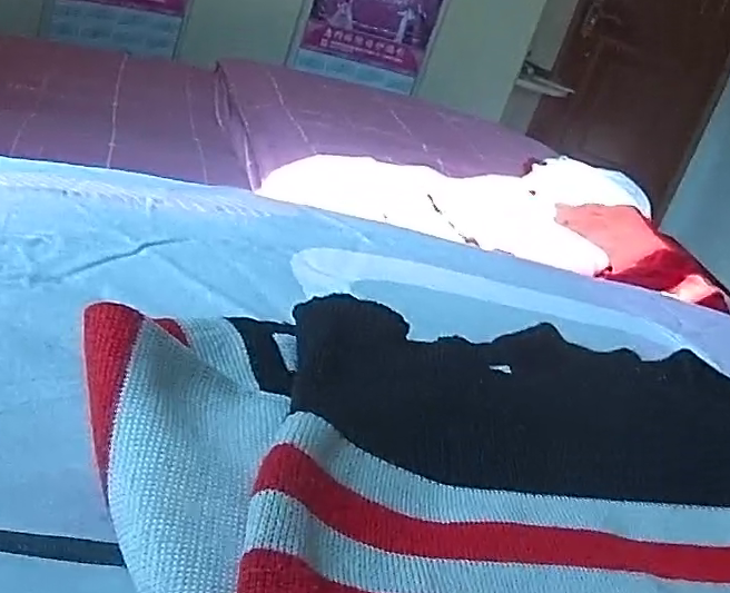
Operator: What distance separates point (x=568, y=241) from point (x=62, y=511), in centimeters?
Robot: 124.2 cm.
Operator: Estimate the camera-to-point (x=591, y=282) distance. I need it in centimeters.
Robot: 50.7 cm.
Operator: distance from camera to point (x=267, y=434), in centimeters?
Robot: 23.3 cm.
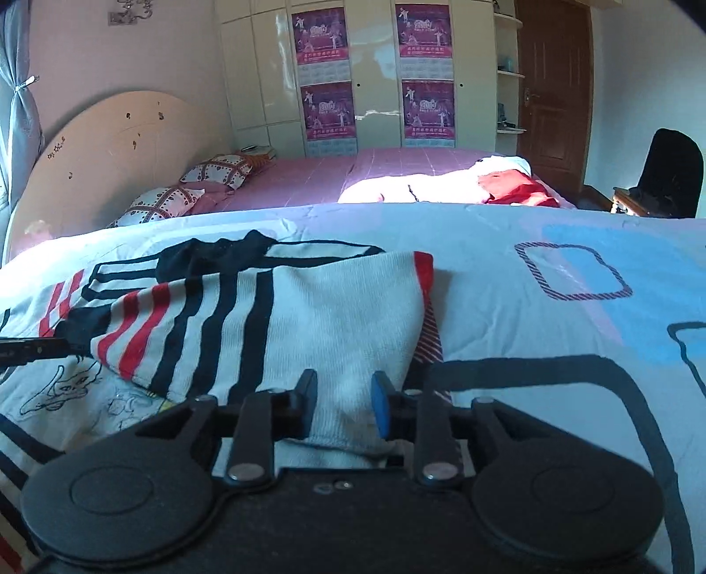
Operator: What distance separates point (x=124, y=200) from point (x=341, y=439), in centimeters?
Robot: 161.0 cm.
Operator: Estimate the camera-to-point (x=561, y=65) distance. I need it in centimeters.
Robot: 192.2 cm.
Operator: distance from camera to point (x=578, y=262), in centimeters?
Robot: 28.9 cm.
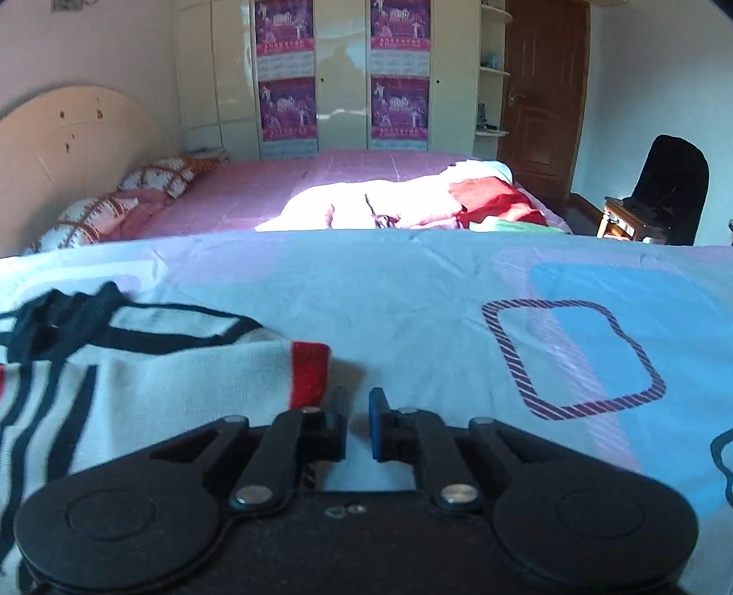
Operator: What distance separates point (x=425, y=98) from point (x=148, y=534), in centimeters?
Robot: 247.2 cm.
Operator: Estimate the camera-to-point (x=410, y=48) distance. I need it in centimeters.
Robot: 184.0 cm.
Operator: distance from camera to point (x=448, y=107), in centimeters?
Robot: 207.7 cm.
